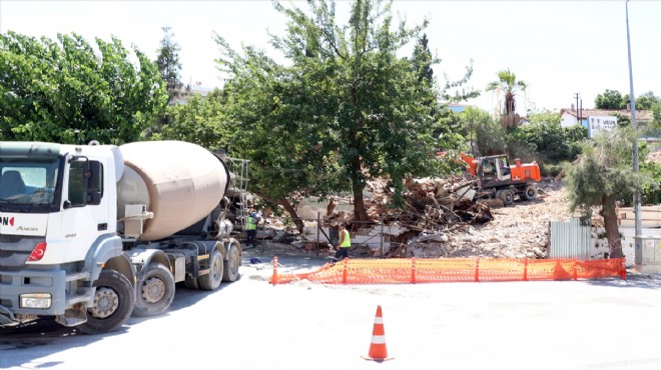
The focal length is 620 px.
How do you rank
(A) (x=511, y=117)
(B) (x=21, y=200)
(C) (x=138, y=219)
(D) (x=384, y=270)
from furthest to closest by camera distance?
(A) (x=511, y=117) > (D) (x=384, y=270) > (C) (x=138, y=219) > (B) (x=21, y=200)

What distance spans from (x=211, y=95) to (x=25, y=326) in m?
31.2

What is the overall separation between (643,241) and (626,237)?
130cm

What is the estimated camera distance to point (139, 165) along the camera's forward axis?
40.1ft

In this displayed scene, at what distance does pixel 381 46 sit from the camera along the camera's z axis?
2303cm

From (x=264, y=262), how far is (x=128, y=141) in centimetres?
613

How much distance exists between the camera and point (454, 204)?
27594 millimetres

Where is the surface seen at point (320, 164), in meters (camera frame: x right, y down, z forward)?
(-0.36, -0.77, 23.08)

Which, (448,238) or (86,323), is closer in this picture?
(86,323)

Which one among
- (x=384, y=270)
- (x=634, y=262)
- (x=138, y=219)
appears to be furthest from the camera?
(x=634, y=262)

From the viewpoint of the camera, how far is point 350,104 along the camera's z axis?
22.9 meters

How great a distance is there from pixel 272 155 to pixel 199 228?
880cm

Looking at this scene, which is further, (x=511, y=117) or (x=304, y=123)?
(x=511, y=117)

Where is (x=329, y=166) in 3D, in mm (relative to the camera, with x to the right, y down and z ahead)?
(-19, -688, 22953)

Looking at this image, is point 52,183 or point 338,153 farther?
point 338,153

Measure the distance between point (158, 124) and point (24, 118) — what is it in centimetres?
2648

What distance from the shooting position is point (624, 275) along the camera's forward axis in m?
20.2

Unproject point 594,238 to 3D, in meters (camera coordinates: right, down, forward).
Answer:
(9.67, 1.96, 22.64)

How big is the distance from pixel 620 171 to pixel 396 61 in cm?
858

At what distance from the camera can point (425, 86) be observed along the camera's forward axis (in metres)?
23.8

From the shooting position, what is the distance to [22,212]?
9070mm

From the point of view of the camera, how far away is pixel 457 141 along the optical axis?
79.6 feet

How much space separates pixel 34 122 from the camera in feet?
61.9
